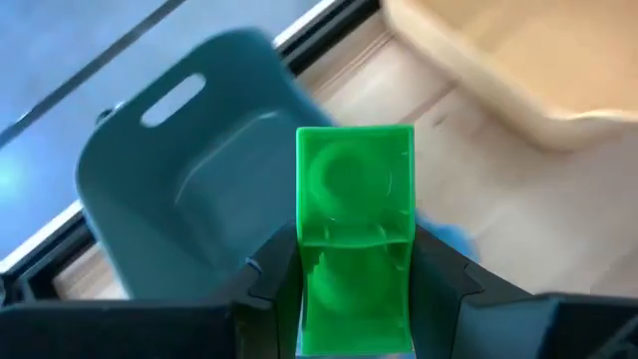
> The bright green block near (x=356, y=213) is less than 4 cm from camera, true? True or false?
false
